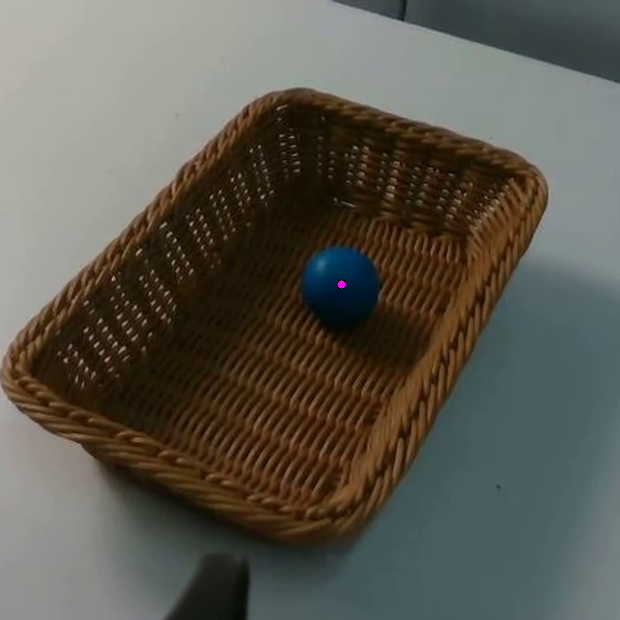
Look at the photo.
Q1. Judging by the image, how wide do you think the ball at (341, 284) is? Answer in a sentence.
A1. To fit around the ball at (341, 284), the fingers should spread 5 cm.

